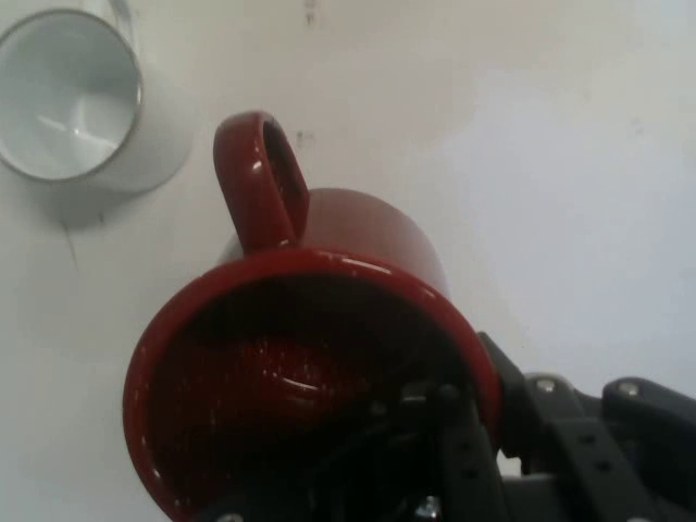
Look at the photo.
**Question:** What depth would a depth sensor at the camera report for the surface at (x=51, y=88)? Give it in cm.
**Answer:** It's 37.2 cm away.

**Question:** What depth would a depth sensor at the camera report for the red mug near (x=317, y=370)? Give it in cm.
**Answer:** It's 21.1 cm away.

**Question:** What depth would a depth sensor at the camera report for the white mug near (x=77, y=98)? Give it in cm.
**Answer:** It's 39.4 cm away.

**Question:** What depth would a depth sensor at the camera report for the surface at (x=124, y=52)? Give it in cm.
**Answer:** It's 33.8 cm away.

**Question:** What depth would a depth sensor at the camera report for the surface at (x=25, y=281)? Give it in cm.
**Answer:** It's 40.8 cm away.

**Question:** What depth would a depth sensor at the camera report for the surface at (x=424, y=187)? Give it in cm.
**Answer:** It's 38.0 cm away.

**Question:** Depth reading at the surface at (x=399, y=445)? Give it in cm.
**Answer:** Roughly 12.9 cm.

